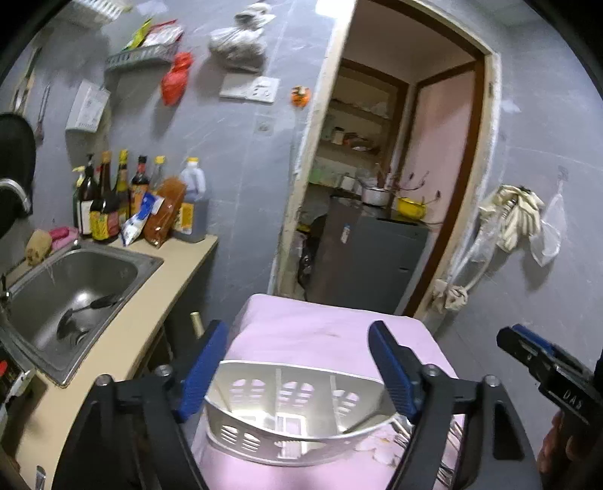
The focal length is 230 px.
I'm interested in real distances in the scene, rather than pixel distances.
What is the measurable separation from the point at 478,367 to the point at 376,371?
0.704 meters

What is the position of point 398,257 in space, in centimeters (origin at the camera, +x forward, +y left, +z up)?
(127.2, -58.9, 3.3)

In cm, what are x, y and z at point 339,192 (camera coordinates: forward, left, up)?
(191.8, -35.8, 60.4)

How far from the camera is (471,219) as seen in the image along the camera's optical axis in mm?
775

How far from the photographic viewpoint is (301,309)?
0.502m

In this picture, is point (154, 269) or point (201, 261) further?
point (201, 261)

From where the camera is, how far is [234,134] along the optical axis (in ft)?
2.034

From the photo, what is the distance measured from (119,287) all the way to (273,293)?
554 mm

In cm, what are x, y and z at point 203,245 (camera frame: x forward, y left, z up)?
(66.9, 28.9, 5.2)

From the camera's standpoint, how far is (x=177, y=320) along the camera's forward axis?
0.894 m

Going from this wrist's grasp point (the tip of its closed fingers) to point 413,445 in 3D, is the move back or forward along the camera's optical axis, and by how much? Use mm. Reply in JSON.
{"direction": "back", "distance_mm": 89}

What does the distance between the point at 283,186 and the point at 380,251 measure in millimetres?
753

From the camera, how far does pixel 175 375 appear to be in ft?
0.226

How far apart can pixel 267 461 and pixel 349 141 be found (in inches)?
84.05

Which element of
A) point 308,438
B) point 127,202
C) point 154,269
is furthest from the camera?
point 127,202

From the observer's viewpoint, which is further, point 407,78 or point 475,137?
point 407,78

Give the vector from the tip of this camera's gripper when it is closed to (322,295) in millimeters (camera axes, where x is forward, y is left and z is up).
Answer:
(1399, -161, -182)

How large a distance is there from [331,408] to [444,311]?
83.9 centimetres

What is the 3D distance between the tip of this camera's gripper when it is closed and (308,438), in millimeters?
109

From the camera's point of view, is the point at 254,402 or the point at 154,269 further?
the point at 154,269

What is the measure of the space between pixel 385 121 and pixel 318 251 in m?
1.356

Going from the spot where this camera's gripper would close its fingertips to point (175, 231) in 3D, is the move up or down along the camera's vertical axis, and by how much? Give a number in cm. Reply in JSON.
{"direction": "up", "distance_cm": 13.1}

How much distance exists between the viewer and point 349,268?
1272mm

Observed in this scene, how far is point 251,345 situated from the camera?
376 millimetres

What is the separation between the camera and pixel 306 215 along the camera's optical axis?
1957mm

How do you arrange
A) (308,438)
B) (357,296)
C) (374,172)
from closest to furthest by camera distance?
(308,438) → (357,296) → (374,172)

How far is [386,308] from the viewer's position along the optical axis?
4.726ft
